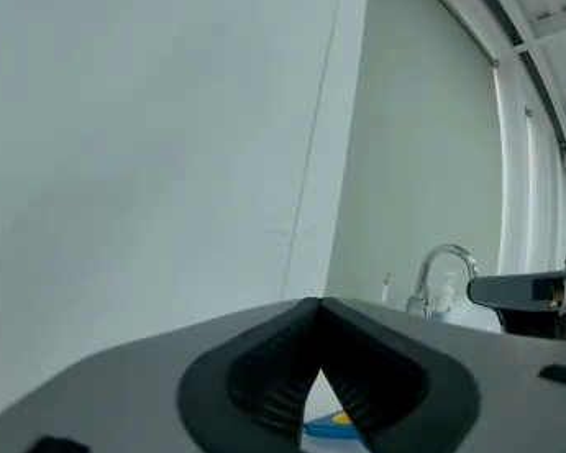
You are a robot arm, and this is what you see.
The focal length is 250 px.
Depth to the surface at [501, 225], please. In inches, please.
49.8 in
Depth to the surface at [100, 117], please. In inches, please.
12.3 in
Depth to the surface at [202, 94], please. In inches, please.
14.6 in
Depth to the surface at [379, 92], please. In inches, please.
27.7 in
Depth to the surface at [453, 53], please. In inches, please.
36.8 in
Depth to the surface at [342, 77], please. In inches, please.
18.7 in
